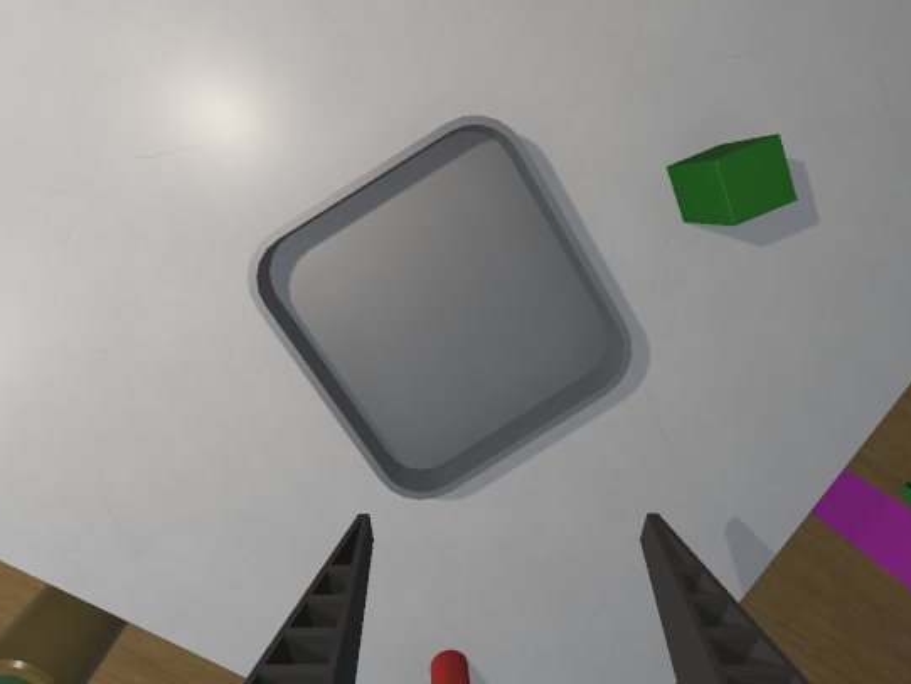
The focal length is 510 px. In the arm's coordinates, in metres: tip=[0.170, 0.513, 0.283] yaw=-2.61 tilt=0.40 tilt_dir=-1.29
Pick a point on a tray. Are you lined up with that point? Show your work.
Tray: at (442, 307)
Where the gripper would land: (439, 300)
Offset right in the picture ≈ 0.001 m
Offset up in the picture ≈ -0.005 m
Picture right, in the arm's axes = (cos(yaw), sin(yaw)) = (cos(-2.61), sin(-2.61)) = (-0.862, -0.507)
Picture up, in the arm's axes = (-sin(yaw), cos(yaw)) = (0.507, -0.862)
Move = offset right × picture right + offset up × picture up = 0.001 × (-0.862, -0.507) + (-0.005) × (0.507, -0.862) = (-0.003, 0.004) m
Target = tip + move = (0.170, 0.513) + (-0.003, 0.004) = (0.167, 0.517) m
Length of the move = √((-0.003)² + 0.004²) = 0.005 m
Lined up (within 0.02 m)? 0.005 < 0.02, so yes
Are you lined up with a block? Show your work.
Block: at (733, 182)
Where the gripper would land: (439, 300)
Offset right in the picture ≈ 0.202 m
Offset up in the picture ≈ 0.093 m
Picture right, in the arm's axes = (cos(yaw), sin(yaw)) = (cos(-2.61), sin(-2.61)) = (-0.862, -0.507)
Picture up, in the arm's axes = (-sin(yaw), cos(yaw)) = (0.507, -0.862)
Move = offset right × picture right + offset up × picture up = 0.202 × (-0.862, -0.507) + 0.093 × (0.507, -0.862) = (-0.127, -0.183) m
Target = tip + move = (0.170, 0.513) + (-0.127, -0.183) = (0.043, 0.330) m
Length of the move = √((-0.127)² + (-0.183)²) = 0.223 m
Lined up (within 0.02 m)? 0.223 ≥ 0.02, so no
